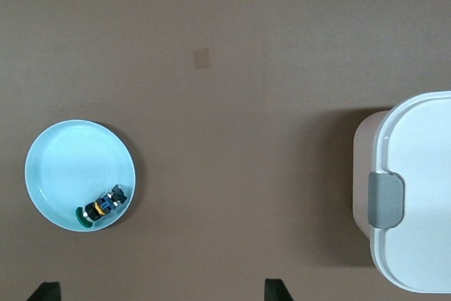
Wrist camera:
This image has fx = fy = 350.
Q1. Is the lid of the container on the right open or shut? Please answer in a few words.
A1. It is shut

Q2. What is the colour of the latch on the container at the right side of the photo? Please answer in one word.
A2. Grey

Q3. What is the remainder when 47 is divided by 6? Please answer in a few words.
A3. 5

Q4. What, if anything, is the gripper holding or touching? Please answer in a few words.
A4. Nothing

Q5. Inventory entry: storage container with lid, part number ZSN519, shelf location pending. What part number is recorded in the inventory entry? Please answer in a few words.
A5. ZSN519

Q6. From the tips of the fingers, how far is it to the light blue plate at <69, 158>?
A6. The light blue plate at <69, 158> lies roughly 447mm from the fingertips.

